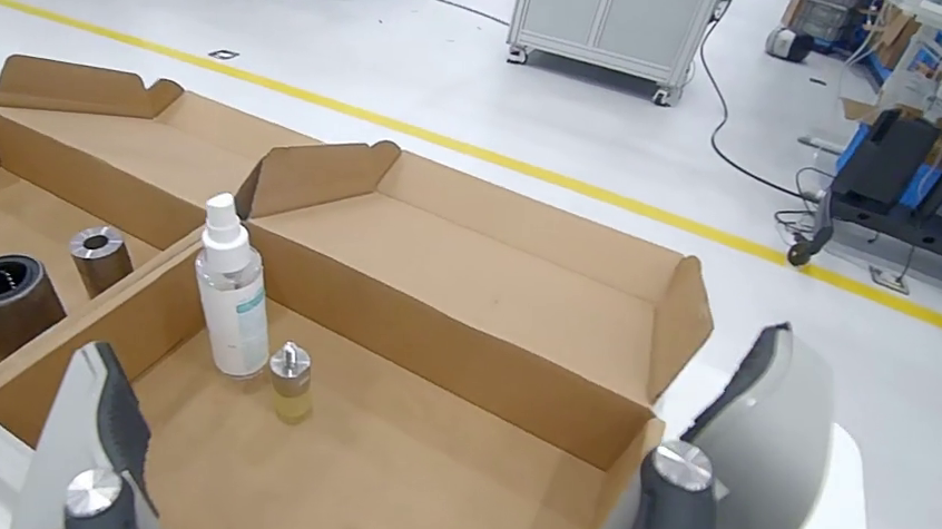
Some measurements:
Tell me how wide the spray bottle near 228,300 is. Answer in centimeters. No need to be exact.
Maybe 4 cm.
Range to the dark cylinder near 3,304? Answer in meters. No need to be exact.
It's 0.32 m away.
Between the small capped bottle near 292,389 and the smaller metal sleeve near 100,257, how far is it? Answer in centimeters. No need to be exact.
About 18 cm.
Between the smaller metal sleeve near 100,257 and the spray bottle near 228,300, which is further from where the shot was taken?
Looks like the smaller metal sleeve.
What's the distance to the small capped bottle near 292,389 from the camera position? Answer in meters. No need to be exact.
0.34 m, roughly.
